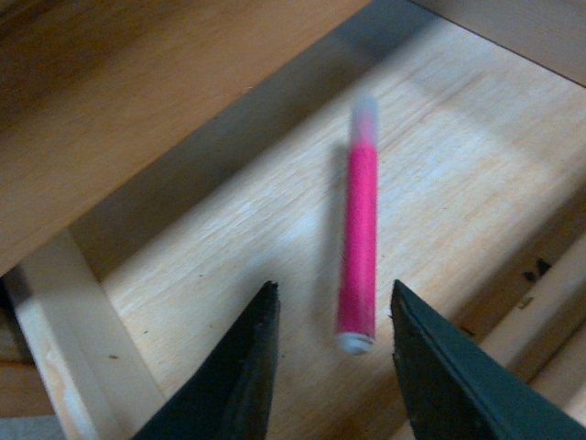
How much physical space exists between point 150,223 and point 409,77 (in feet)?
0.764

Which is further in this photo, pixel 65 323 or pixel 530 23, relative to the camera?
pixel 530 23

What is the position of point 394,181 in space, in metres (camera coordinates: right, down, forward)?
(0.070, -0.031, 0.252)

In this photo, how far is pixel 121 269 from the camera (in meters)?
0.245

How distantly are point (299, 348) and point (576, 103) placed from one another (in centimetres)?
25.1

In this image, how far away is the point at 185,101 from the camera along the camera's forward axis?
133mm

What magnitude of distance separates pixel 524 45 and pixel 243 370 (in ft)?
1.008

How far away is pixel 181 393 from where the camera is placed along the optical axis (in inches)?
2.52

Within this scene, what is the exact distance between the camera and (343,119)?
0.932ft

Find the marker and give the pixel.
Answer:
[360, 237]

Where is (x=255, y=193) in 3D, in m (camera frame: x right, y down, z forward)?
(-0.027, -0.023, 0.262)

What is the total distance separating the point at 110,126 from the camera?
0.392 ft

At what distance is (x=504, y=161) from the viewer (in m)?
0.243

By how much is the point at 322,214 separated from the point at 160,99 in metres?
0.145

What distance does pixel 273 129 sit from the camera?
0.286 m

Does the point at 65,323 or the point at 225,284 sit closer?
the point at 65,323

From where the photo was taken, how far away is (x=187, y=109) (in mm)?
136

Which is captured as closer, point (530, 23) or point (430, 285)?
point (430, 285)
